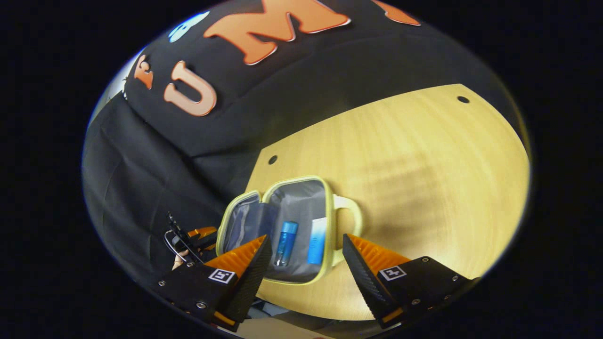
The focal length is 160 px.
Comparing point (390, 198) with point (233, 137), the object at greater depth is point (233, 137).
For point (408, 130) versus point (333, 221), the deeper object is point (408, 130).
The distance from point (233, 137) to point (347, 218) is 57.6cm.
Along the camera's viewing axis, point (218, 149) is 64.4cm out.
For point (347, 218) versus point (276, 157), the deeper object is point (276, 157).
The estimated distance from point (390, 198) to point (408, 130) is 22.7cm.
